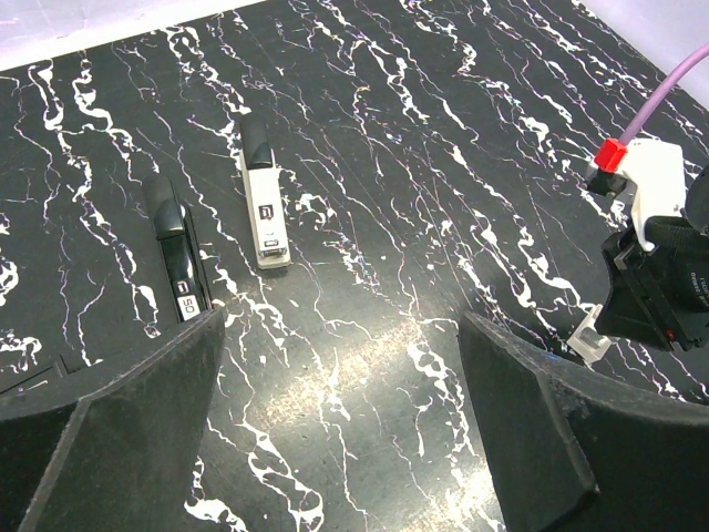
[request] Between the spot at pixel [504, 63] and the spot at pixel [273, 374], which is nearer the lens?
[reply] the spot at pixel [273, 374]
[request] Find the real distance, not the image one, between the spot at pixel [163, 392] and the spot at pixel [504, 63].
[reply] 64 centimeters
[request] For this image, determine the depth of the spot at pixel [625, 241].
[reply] 32 centimeters
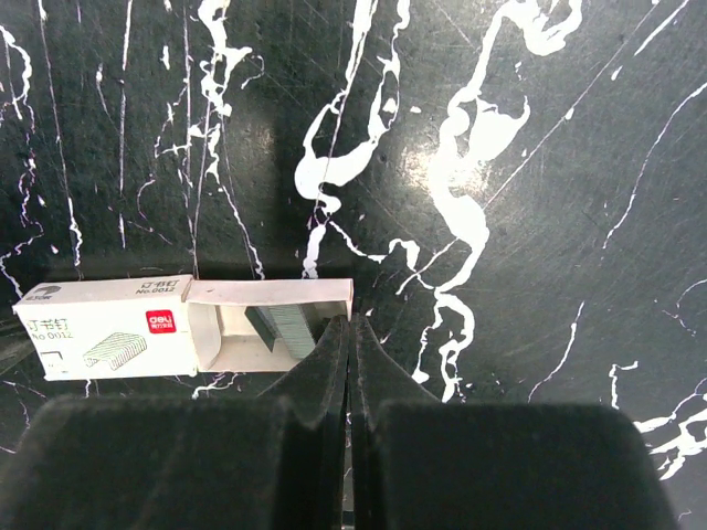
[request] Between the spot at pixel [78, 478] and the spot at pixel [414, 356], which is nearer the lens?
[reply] the spot at pixel [78, 478]
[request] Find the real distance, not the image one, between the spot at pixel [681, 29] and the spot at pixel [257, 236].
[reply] 13 centimeters
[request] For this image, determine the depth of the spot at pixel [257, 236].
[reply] 14 centimeters
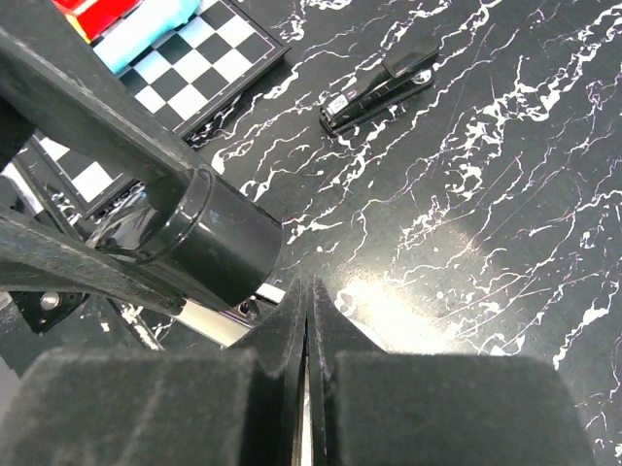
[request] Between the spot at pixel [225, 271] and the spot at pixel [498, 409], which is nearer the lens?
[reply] the spot at pixel [498, 409]
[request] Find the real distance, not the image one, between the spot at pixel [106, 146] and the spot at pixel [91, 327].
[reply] 38 centimeters
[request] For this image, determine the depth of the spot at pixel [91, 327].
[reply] 42 centimeters
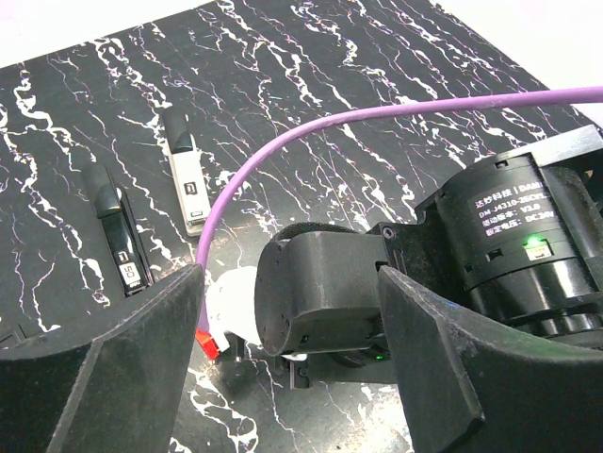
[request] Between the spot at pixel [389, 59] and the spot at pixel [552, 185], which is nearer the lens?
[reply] the spot at pixel [552, 185]
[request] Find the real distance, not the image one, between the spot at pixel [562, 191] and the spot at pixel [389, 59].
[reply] 55 centimeters
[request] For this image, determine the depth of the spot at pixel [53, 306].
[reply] 37 centimeters
